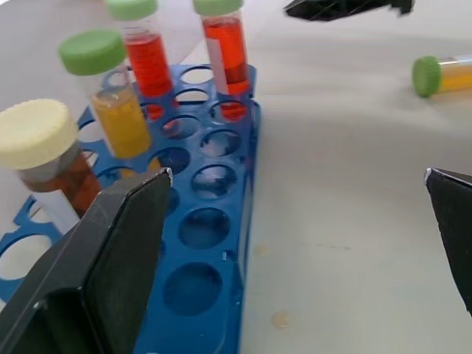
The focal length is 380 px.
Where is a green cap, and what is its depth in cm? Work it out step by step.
Pixel: (91, 52)
Endpoints: (62, 61), (123, 43)
Size in pixels = √((123 - 62)² + (61 - 43)²) = 64 px
True size ≈ 3.5 cm
Distance from the camera = focal length · true size / size in pixels = 380 · 3.5 / 64 = 20.8 cm
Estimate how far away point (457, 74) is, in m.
0.338
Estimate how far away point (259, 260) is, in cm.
24.5
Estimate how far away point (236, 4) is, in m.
0.258
